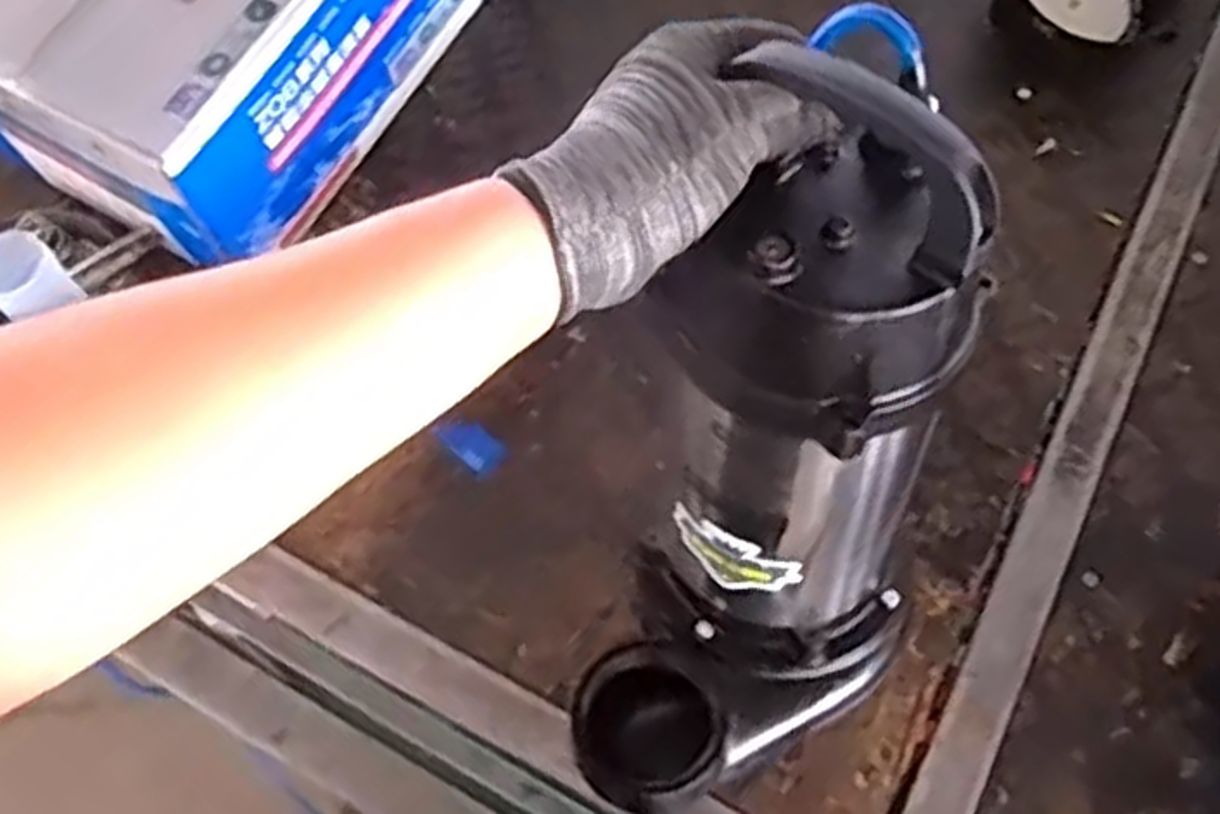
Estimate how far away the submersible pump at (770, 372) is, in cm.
50.1
